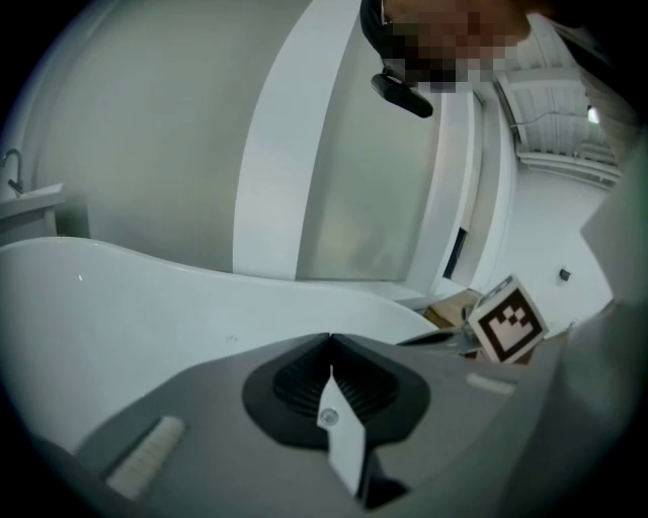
Query: i need the depth for pixel (340, 261)
Give it in cm.
Result: Maybe 78.2 centimeters.
Query: Looking at this photo, what's the depth of pixel (247, 285) (cm)?
Result: Roughly 42.2 centimeters.
Query: What's the camera depth reading for pixel (247, 185) (cm)?
Result: Pixel (247, 185) sits about 37.0 centimeters away.
